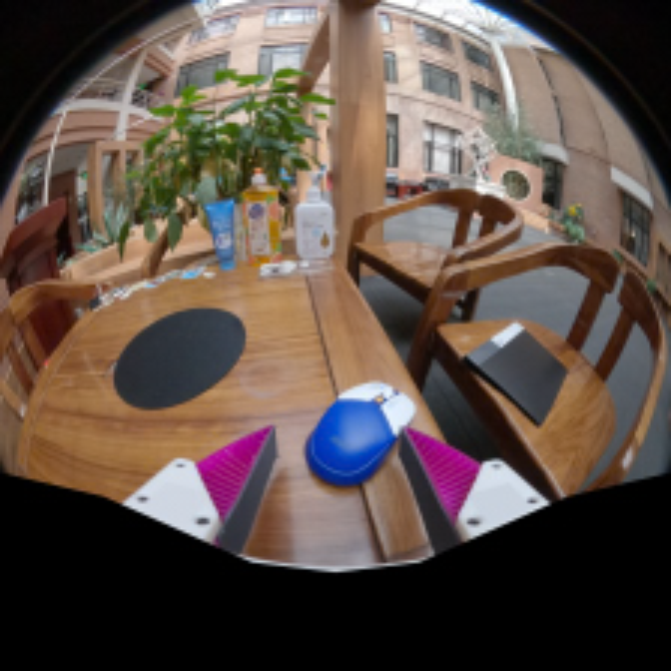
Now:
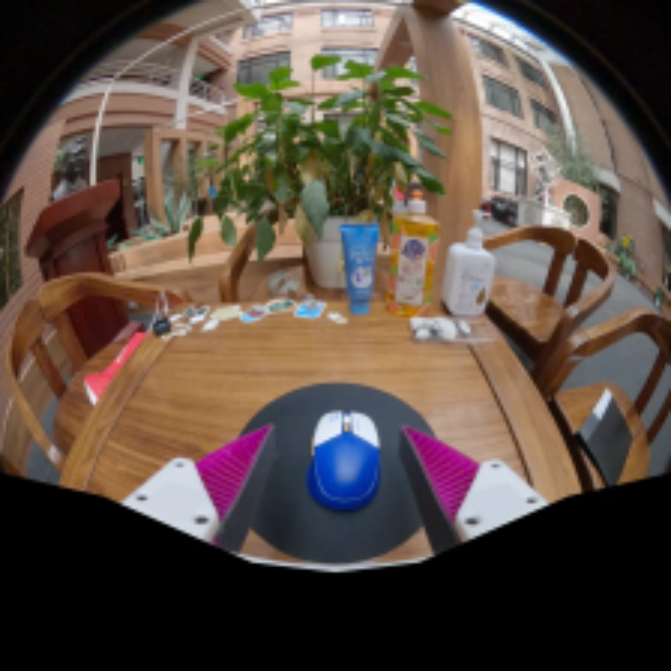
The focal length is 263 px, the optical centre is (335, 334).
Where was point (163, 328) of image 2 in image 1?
[95, 304]
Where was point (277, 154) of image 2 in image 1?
[185, 158]
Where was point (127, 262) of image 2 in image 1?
[73, 275]
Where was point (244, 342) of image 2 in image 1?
[143, 300]
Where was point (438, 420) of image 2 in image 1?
[253, 321]
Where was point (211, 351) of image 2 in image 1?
[122, 309]
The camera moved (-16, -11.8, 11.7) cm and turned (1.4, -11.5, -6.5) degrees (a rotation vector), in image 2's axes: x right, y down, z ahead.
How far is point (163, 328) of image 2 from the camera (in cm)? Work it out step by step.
Same point in image 1: (95, 304)
Lens distortion: too large to triangulate
Estimated depth ≈ 42.7 cm
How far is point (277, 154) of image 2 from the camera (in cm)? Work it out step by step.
Same point in image 1: (185, 158)
Lens distortion: too large to triangulate
Estimated depth ≈ 65.8 cm
